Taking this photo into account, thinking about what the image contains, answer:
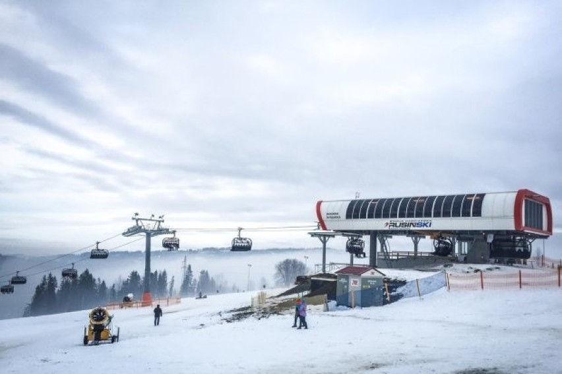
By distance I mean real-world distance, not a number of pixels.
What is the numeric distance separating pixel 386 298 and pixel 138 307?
32.3m

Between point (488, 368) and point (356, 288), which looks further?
point (356, 288)

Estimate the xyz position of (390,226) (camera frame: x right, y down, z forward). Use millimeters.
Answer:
(12093, 4358, 46188)

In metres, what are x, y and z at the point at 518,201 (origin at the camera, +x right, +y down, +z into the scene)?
(21.54, 1.32, 38.09)

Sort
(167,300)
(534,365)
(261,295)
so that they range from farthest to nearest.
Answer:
1. (167,300)
2. (261,295)
3. (534,365)

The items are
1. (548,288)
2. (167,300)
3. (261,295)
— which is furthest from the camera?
(167,300)

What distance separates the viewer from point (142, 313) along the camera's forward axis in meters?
40.4

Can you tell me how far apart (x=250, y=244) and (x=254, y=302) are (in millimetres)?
8612

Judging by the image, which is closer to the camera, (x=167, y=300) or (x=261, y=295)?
(x=261, y=295)

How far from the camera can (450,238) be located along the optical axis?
48125 mm

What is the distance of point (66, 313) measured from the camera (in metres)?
48.2

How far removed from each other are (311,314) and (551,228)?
116 ft

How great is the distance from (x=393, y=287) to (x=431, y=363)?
19.2 m

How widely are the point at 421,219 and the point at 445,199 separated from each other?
127 inches

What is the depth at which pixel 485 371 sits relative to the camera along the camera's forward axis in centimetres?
1180

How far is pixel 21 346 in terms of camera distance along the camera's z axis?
28.3 metres

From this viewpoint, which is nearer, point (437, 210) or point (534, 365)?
point (534, 365)

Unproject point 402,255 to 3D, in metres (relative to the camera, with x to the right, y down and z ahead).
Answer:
(15.79, 8.90, 54.44)

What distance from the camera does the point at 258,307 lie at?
110 ft

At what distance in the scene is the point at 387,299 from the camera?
1070 inches

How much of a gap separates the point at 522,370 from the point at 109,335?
20331 millimetres

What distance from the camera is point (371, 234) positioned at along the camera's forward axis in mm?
49844

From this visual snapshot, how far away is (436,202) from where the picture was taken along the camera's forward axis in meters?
43.3
